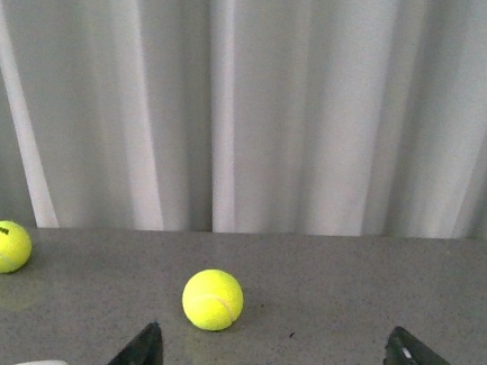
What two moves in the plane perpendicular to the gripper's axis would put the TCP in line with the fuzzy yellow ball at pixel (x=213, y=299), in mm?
27 millimetres to the left and 222 millimetres down

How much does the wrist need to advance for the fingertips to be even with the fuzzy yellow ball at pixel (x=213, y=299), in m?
0.297 metres

